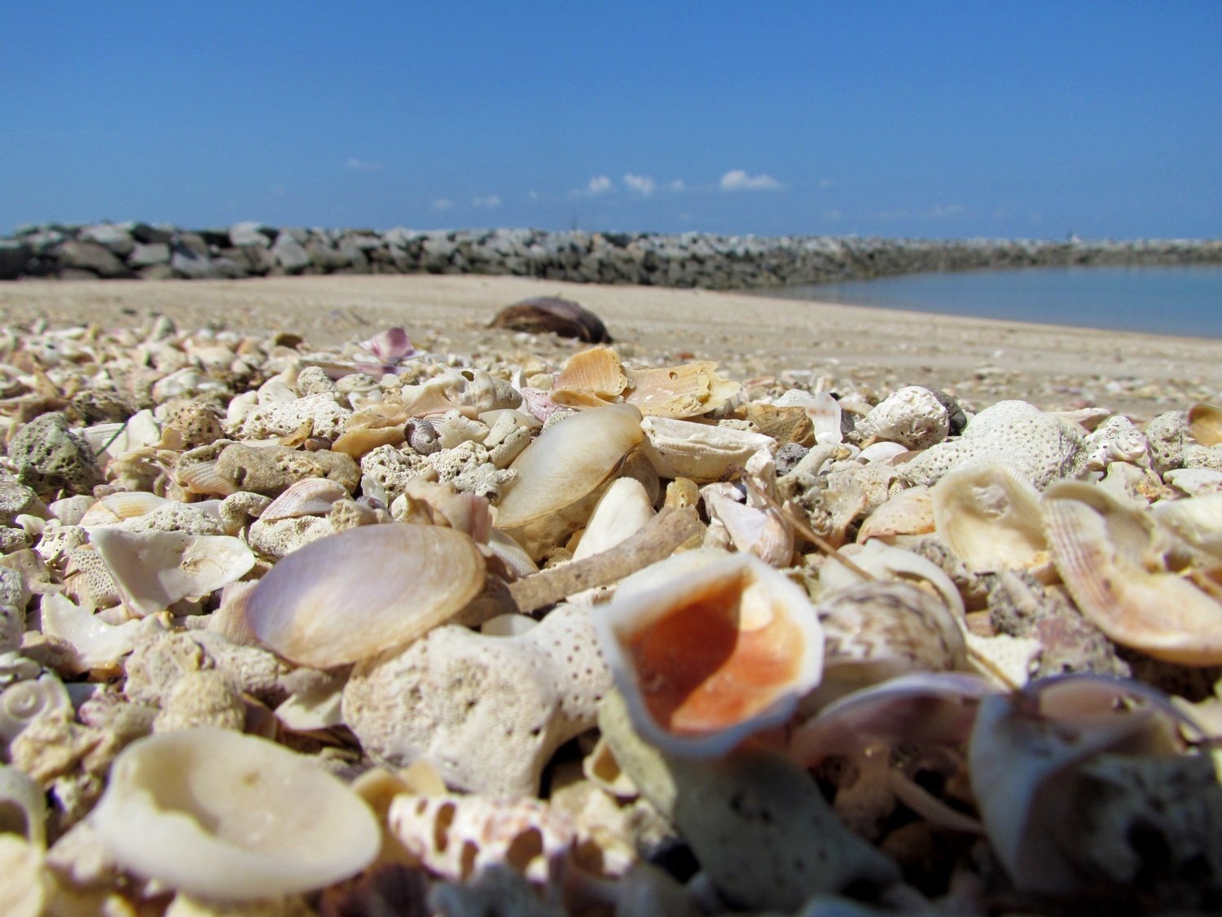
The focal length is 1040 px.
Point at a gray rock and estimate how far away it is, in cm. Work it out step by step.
Position in the image: (54, 457)
Endpoints: (19, 430), (93, 487)
Apparent size = √((93 - 19)² + (487 - 430)²) = 93 px
Actual size ≈ 2.0 cm
Depth = focal length × actual size / apparent size = 1040 × 2.0 / 93 = 22.4 cm
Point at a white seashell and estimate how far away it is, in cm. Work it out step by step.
Position in the image: (231, 817)
Endpoints: (102, 797), (380, 841)
Apparent size = √((380 - 102)² + (841 - 797)²) = 281 px
Actual size ≈ 3.0 cm
Depth = focal length × actual size / apparent size = 1040 × 3.0 / 281 = 11.1 cm
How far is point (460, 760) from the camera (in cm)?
12.8
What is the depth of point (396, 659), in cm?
13.3
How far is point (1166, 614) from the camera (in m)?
0.130
